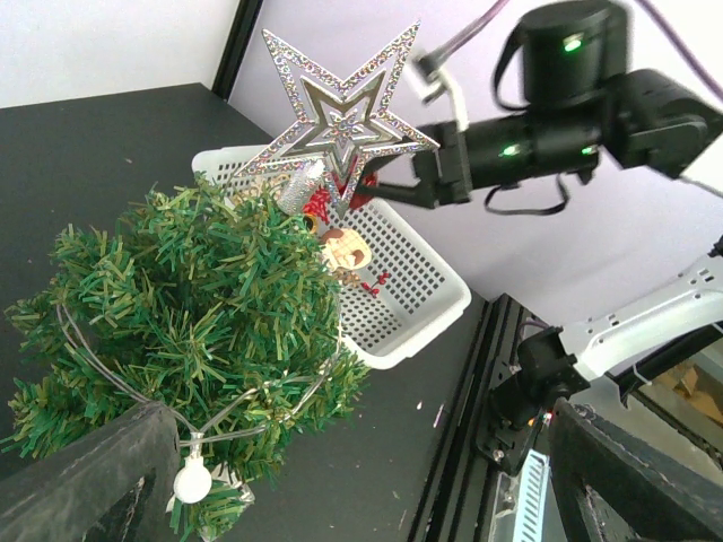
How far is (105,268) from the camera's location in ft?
0.680

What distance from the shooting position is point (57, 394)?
21.1 cm

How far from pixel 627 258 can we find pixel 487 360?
13.08 inches

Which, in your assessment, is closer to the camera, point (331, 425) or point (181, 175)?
point (331, 425)

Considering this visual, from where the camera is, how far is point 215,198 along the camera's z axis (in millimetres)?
209

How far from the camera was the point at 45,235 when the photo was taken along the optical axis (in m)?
0.482

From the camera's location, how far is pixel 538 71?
1.035 ft

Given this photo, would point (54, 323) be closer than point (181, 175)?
Yes

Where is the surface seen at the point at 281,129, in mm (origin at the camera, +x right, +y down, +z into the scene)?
(-173, -309, 943)

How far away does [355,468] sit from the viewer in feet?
1.564

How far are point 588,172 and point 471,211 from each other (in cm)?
49.9

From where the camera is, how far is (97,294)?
8.18 inches

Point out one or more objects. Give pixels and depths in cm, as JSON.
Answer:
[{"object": "silver star topper", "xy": [337, 113], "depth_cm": 17.6}, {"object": "white bulb", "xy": [191, 482], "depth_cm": 18.6}]

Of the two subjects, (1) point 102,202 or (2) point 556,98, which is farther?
(1) point 102,202

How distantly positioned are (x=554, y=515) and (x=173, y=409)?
1.833 ft

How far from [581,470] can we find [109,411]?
202mm

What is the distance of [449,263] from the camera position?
92.8cm

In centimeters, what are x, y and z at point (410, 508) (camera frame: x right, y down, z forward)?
(5.1, 25.3, 47.7)
